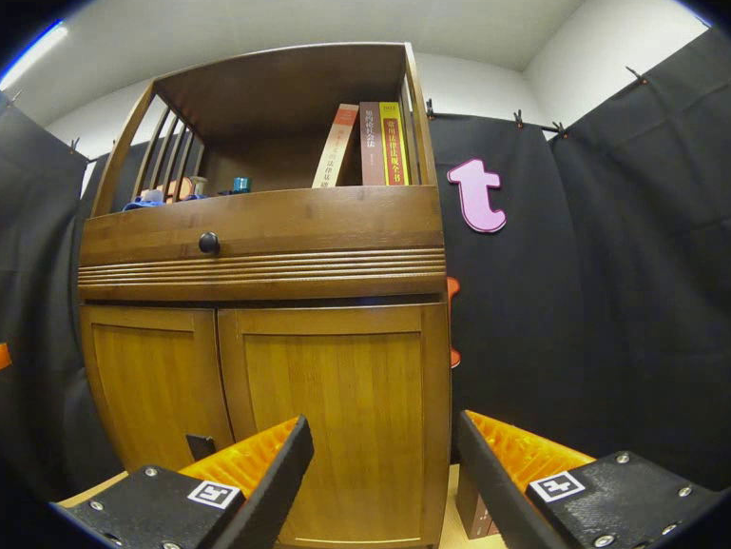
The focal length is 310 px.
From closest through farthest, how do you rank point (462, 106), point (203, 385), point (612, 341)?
point (203, 385) < point (612, 341) < point (462, 106)

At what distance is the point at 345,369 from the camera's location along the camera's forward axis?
33.8cm

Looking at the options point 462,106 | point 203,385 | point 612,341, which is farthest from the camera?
point 462,106

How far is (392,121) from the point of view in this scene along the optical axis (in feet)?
1.820

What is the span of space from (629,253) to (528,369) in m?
0.556

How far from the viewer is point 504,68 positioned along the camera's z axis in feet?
5.879

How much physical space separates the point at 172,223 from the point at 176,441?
0.362 m

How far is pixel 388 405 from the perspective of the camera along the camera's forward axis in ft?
1.104

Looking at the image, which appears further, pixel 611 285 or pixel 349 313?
pixel 611 285

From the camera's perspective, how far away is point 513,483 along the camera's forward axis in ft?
0.221

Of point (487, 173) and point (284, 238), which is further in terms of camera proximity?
point (487, 173)

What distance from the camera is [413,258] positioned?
0.349 m

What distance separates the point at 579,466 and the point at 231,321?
0.359m

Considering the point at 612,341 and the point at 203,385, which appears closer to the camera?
the point at 203,385

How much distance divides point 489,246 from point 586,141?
2.275 ft

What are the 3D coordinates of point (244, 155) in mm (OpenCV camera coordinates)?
(-346, -384, 761)

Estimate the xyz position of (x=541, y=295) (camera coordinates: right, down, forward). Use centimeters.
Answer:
(58.3, 7.9, 89.1)

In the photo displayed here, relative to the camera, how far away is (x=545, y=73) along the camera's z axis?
4.962 feet

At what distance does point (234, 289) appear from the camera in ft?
1.102

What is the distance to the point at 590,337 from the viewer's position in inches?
33.35

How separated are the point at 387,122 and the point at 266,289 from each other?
1.512ft

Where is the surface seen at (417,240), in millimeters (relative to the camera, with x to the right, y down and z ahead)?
(62, -46, 354)

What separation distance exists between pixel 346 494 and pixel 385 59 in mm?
905
